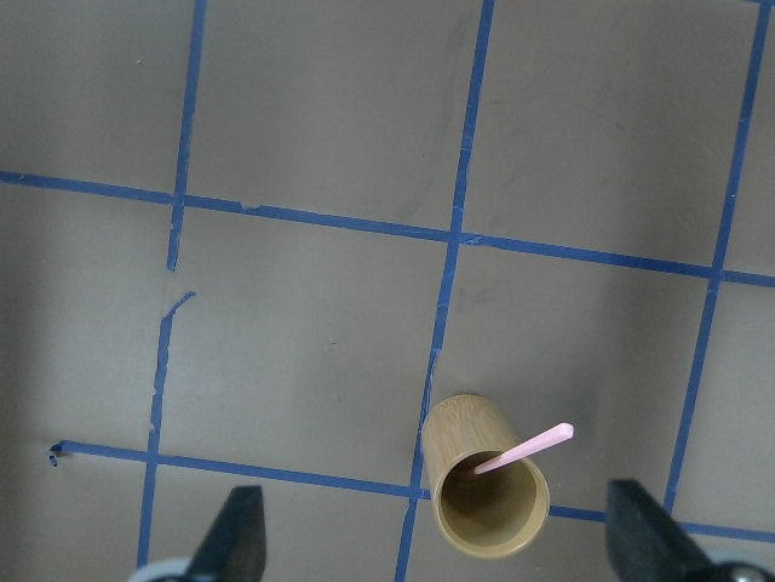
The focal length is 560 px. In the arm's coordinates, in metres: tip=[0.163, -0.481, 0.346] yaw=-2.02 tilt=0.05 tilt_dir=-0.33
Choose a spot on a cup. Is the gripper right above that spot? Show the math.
Cup: at (491, 514)
Where the gripper would land: (406, 337)
Gap right in the picture ~ 0.063 m
Gap up in the picture ~ -0.132 m
Picture right, in the arm's axes = (cos(yaw), sin(yaw)) = (cos(-2.02), sin(-2.02)) = (-0.434, -0.901)
Picture up, in the arm's axes = (-sin(yaw), cos(yaw)) = (0.901, -0.434)
Move = gap right * picture right + gap up * picture up = 0.063 * (-0.434, -0.901) + (-0.132) * (0.901, -0.434) = (-0.146, 0.001) m
New position = tip + move = (0.163, -0.481) + (-0.146, 0.001) = (0.017, -0.480) m
Length of the move = sqrt((-0.146)**2 + 0.001**2) = 0.146 m
Lined up (within 0.02 m)? 0.146 >= 0.02, so no
